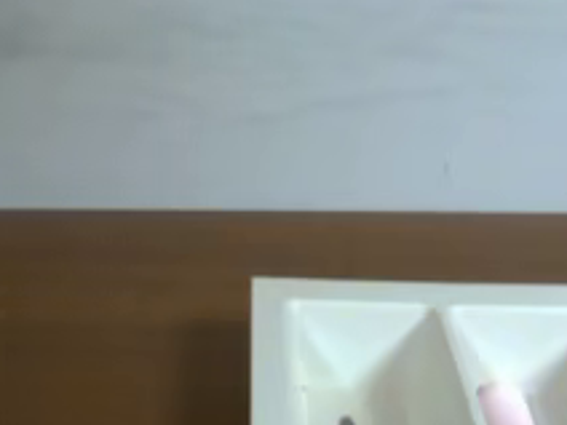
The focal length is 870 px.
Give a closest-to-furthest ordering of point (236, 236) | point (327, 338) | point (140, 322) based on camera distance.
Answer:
point (327, 338) < point (140, 322) < point (236, 236)

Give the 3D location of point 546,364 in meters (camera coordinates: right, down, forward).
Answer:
(0.129, 0.077, 0.454)

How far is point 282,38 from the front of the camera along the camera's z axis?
1.922 feet

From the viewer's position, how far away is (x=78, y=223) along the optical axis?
0.609m

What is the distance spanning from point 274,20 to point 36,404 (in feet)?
0.965

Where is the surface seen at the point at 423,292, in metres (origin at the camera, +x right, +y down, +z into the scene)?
(0.069, 0.041, 0.454)

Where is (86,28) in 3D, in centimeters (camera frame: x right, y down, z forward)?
(-13.1, -12.2, 57.4)

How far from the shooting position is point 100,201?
628 mm

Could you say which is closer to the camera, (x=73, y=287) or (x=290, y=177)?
(x=73, y=287)

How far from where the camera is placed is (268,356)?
0.395 meters

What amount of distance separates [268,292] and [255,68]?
200 mm

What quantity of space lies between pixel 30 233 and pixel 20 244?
0.015 metres

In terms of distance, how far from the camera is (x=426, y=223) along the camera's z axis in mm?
631

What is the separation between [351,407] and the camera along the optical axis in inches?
17.41

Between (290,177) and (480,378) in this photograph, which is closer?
(480,378)

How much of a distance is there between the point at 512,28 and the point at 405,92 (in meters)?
0.075

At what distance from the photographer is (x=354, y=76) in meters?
0.600

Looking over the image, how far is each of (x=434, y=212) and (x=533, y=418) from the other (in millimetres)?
225

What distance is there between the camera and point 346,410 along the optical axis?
440 millimetres

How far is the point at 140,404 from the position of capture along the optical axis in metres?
0.434

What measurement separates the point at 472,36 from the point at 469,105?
46mm

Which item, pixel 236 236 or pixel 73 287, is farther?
pixel 236 236

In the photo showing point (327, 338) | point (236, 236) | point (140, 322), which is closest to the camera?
point (327, 338)
